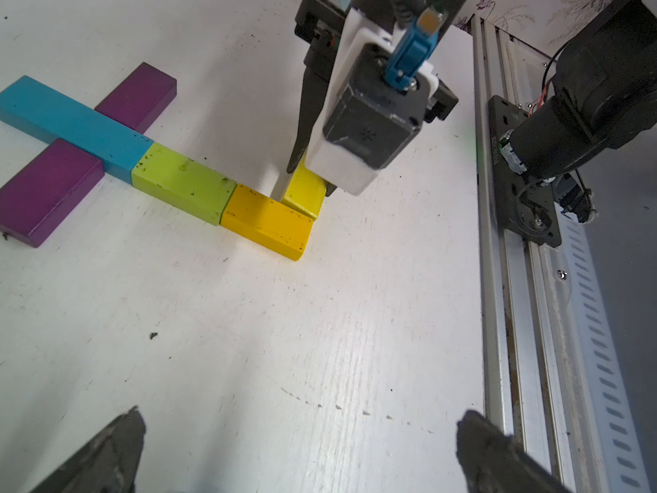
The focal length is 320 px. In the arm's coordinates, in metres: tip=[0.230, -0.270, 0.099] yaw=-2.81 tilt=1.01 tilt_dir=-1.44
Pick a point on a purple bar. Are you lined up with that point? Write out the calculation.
Purple bar: pixel (143, 95)
Going straight down, the gripper lands at: (248, 432)
Offset right in the image ≈ -0.094 m
Offset up in the image ≈ 0.201 m
Image right, in the arm's axes = (cos(yaw), sin(yaw)) = (cos(-2.81), sin(-2.81)) = (-0.946, -0.326)
Image up, in the arm's axes = (-sin(yaw), cos(yaw)) = (0.326, -0.946)
Move = offset right · image right + offset up · image up = -0.094 · (-0.946, -0.326) + 0.201 · (0.326, -0.946) = (0.154, -0.160) m
New position = tip + move = (0.230, -0.270) + (0.154, -0.160) = (0.384, -0.430) m
Distance to move = √(0.154² + (-0.160)²) = 0.222 m
Lined up (within 0.02 m)? 0.222 ≥ 0.02, so no
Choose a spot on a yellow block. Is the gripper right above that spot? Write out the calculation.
Yellow block: pixel (254, 217)
Going straight down, the gripper lands at: (248, 432)
Offset right in the image ≈ -0.006 m
Offset up in the image ≈ 0.120 m
Image right, in the arm's axes = (cos(yaw), sin(yaw)) = (cos(-2.81), sin(-2.81)) = (-0.946, -0.326)
Image up, in the arm's axes = (-sin(yaw), cos(yaw)) = (0.326, -0.946)
Move = offset right · image right + offset up · image up = -0.006 · (-0.946, -0.326) + 0.120 · (0.326, -0.946) = (0.045, -0.112) m
New position = tip + move = (0.230, -0.270) + (0.045, -0.112) = (0.275, -0.382) m
Distance to move = √(0.045² + (-0.112)²) = 0.121 m
Lined up (within 0.02 m)? 0.121 ≥ 0.02, so no
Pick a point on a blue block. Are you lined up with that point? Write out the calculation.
Blue block: pixel (28, 105)
Going straight down, the gripper lands at: (248, 432)
Offset right in the image ≈ -0.153 m
Offset up in the image ≈ 0.169 m
Image right, in the arm's axes = (cos(yaw), sin(yaw)) = (cos(-2.81), sin(-2.81)) = (-0.946, -0.326)
Image up, in the arm's axes = (-sin(yaw), cos(yaw)) = (0.326, -0.946)
Move = offset right · image right + offset up · image up = -0.153 · (-0.946, -0.326) + 0.169 · (0.326, -0.946) = (0.200, -0.110) m
New position = tip + move = (0.230, -0.270) + (0.200, -0.110) = (0.430, -0.380) m
Distance to move = √(0.200² + (-0.110)²) = 0.228 m
Lined up (within 0.02 m)? 0.228 ≥ 0.02, so no
